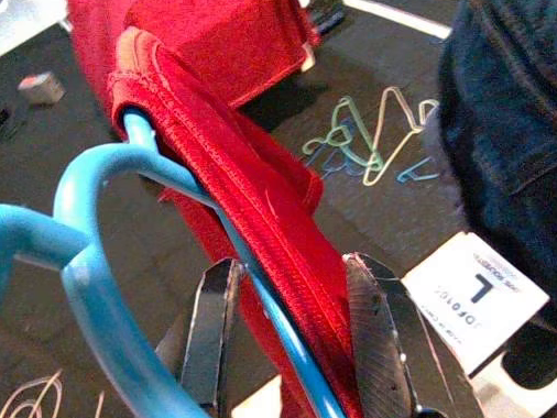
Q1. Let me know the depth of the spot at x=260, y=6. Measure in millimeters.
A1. 1147 mm from the camera.

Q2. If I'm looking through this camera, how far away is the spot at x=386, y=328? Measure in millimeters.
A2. Roughly 79 mm.

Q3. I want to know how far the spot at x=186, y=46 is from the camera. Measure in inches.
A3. Roughly 43.3 in.

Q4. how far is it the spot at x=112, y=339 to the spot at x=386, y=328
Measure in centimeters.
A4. About 4.5 cm, straight-line.

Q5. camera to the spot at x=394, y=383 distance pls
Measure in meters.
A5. It's 0.071 m away.

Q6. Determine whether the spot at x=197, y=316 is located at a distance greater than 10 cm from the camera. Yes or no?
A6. No

